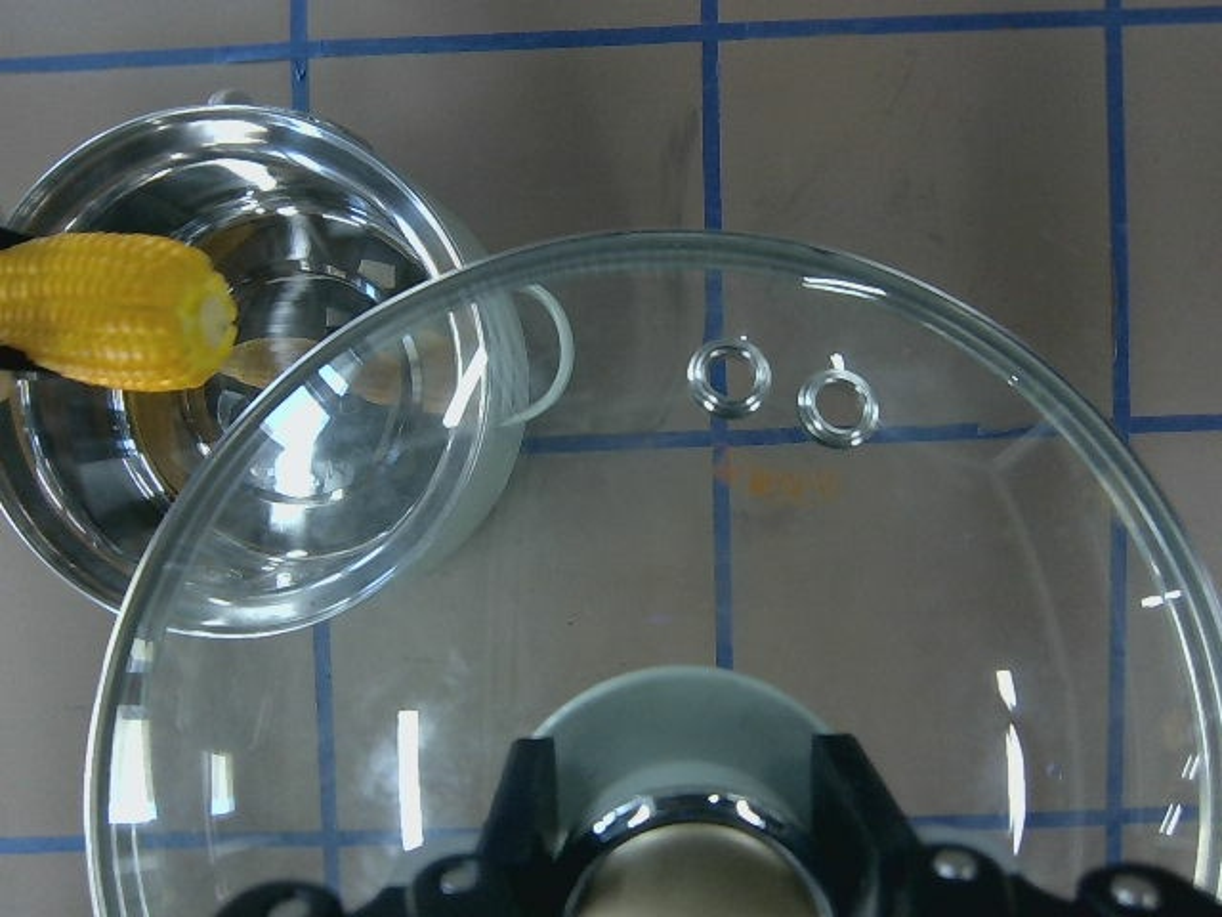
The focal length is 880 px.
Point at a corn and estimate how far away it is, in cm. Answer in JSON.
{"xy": [117, 310], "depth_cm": 31.1}
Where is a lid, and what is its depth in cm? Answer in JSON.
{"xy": [795, 476], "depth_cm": 48.9}
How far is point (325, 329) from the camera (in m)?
0.479
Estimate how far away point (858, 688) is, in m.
0.502
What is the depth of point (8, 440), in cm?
40.0
